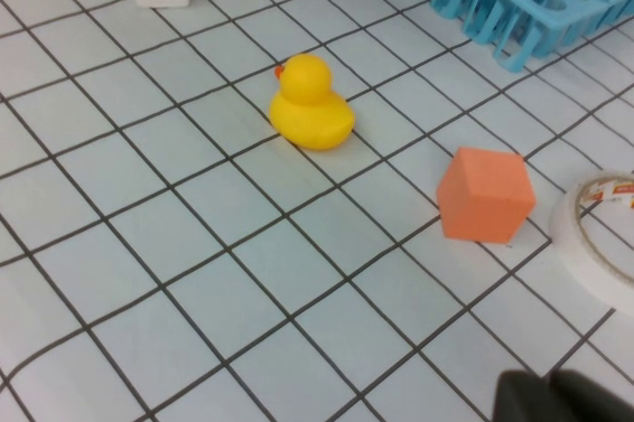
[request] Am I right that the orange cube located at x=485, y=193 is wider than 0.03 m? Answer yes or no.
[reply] Yes
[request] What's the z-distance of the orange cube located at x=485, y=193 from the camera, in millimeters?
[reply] 354 mm
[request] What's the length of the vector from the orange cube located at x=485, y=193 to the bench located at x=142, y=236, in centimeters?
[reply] 17.8 cm
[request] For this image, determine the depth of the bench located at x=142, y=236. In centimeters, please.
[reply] 34.1 cm
